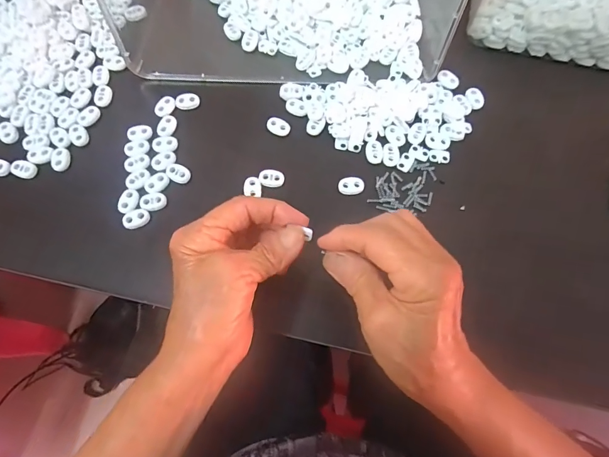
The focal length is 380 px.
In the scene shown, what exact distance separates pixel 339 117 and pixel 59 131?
0.260 metres

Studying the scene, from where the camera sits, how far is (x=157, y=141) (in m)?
0.342

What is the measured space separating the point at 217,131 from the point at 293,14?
0.146 metres

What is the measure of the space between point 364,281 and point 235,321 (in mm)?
81

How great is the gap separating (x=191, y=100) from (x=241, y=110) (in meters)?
0.049

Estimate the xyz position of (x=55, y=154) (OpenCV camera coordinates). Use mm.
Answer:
(-225, -67, 335)

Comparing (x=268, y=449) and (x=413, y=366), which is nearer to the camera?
(x=413, y=366)

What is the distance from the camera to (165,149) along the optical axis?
343 millimetres

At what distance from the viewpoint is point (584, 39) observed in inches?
14.28

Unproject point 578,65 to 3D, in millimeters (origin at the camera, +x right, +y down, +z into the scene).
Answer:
(281, -167, 393)

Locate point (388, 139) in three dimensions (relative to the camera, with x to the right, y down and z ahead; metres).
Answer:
(0.078, -0.083, 0.353)

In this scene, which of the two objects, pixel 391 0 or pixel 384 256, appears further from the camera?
pixel 391 0

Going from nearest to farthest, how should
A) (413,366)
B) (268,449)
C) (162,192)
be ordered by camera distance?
(413,366) → (162,192) → (268,449)

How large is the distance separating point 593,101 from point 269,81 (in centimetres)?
31.8

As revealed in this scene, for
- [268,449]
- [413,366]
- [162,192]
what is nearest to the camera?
[413,366]

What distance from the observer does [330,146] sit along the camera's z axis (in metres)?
0.353

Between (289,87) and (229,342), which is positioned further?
(289,87)

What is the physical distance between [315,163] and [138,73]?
0.196 m

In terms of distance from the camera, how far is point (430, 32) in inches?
14.78

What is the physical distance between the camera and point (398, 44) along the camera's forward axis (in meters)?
0.377

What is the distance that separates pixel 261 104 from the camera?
1.188 feet

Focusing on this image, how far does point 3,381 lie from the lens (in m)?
0.829

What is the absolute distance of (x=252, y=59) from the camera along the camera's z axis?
0.379m
